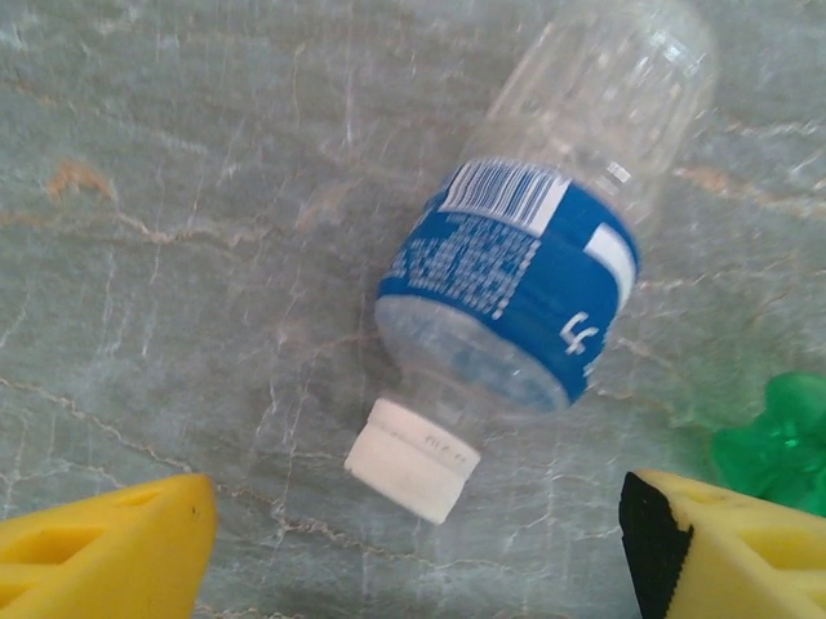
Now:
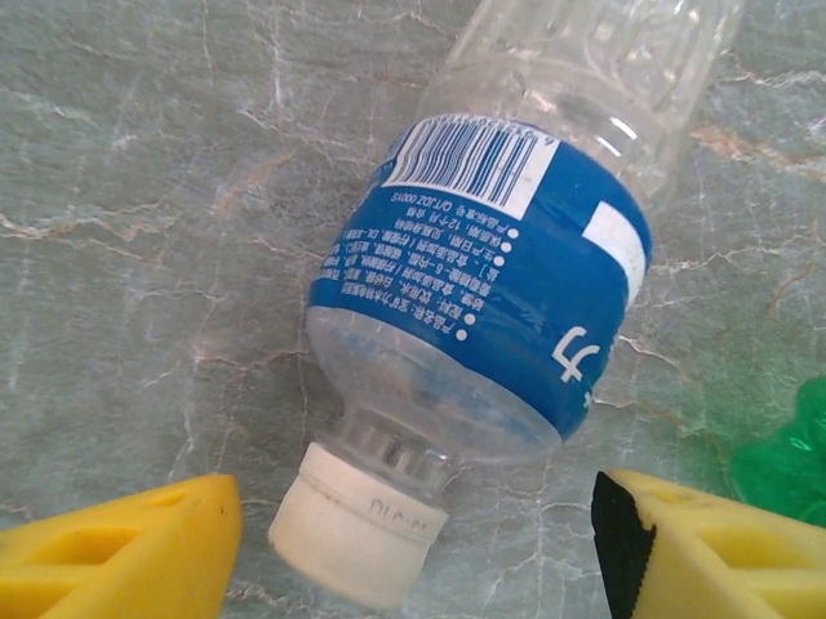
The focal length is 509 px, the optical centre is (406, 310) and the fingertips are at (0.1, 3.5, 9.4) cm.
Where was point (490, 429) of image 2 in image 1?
[515, 390]
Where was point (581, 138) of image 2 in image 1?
[587, 177]
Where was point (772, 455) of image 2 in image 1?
[746, 441]
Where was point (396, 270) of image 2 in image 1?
[450, 269]
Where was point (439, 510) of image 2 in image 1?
[474, 450]
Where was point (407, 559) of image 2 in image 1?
[451, 482]
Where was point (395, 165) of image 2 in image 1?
[448, 194]
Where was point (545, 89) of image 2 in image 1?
[561, 141]
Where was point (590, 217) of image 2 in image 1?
[591, 235]
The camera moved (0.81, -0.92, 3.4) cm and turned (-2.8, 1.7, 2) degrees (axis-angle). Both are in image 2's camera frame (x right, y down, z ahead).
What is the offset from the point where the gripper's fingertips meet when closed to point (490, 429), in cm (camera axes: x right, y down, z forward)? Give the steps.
Same point in image 1: (515, 390)
Lens distortion: small
Corrected for the turn = (515, 390) rotated by (2.8, -1.7, -2) degrees = (501, 361)
Disparity in y = 361 - 429 = -68 px
Pixels from centre = 361 - 310 = 51 px
Depth = (focal length · move down - pixels from centre · move ahead) / disparity = (509 · (-0.92) - 51 · 3.4) / (-68) = (-468.28 - 173.4) / (-68) = -641.68 / (-68) = 9.4 cm
Right of the camera = (x - centre x) · depth / focal length = (490 - 406) · 9.4 / 509 = 1.6 cm
Down from the camera = (y - centre y) · depth / focal length = (429 - 310) · 9.4 / 509 = 2.2 cm
From the fingertips = (right, down, depth) - fingertips = (1.6, 2.2, 9.4) - (0.1, 3.5, 9.4) = (1.5, -1.3, 0.0) cm
Would closing now pinch that exact spot? maybe
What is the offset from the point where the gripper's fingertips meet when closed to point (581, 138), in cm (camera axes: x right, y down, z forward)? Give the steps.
Same point in image 1: (587, 177)
Lens distortion: small
Corrected for the turn = (587, 177) rotated by (2.8, -1.7, -2) degrees = (567, 145)
Disparity in x = 567 - 581 = -14 px
Pixels from centre = 567 - 406 = 161 px
Depth = (focal length · move right - pixels from centre · move ahead) / disparity = (509 · 0.81 - 161 · 3.4) / (-14) = (412.29 - 547.4) / (-14) = -135.11 / (-14) = 9.7 cm
Right of the camera = (x - centre x) · depth / focal length = (581 - 406) · 9.7 / 509 = 3.3 cm
Down from the camera = (y - centre y) · depth / focal length = (138 - 310) · 9.7 / 509 = -3.3 cm
From the fingertips = (right, down, depth) - fingertips = (3.3, -3.3, 9.7) - (0.1, 3.5, 9.4) = (3.2, -6.8, 0.3) cm
Would closing now pinch that exact spot? no
